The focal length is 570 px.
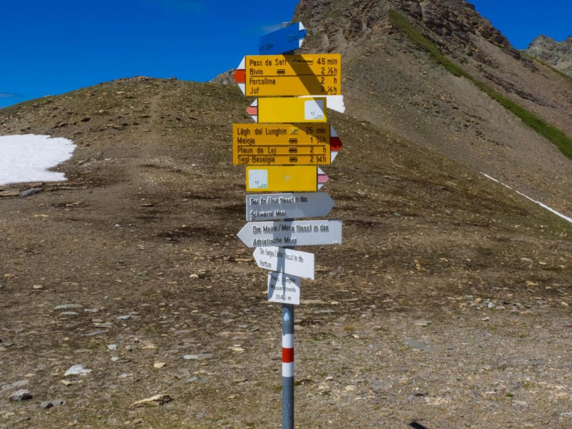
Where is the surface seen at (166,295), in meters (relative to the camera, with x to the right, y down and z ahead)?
(-2.58, 1.77, 12.55)

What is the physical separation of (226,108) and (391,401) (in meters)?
30.0

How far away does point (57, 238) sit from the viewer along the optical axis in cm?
1666

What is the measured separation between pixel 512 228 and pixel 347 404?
16.9 meters

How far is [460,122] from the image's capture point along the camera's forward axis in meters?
53.7

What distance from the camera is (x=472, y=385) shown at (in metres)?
7.78

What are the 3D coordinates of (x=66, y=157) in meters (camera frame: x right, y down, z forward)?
(-10.64, -2.78, 28.37)

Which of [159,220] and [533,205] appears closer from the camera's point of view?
[159,220]

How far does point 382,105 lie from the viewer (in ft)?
176

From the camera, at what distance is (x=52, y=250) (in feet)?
51.4

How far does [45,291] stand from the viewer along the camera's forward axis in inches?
495

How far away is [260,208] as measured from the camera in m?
5.95

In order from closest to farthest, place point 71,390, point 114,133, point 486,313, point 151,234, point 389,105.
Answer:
point 71,390, point 486,313, point 151,234, point 114,133, point 389,105

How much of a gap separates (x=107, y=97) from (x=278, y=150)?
33.5 metres

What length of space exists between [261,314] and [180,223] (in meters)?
8.10

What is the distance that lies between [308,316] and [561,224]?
22337 millimetres

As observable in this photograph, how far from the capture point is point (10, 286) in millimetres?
12833

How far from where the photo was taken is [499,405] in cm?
713

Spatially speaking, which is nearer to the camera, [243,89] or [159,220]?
[243,89]

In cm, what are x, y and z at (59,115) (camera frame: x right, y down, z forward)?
(-1383, -608, 3582)

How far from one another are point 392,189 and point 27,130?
73.9ft

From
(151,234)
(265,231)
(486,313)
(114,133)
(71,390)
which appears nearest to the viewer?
(265,231)

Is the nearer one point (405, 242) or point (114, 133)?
point (405, 242)
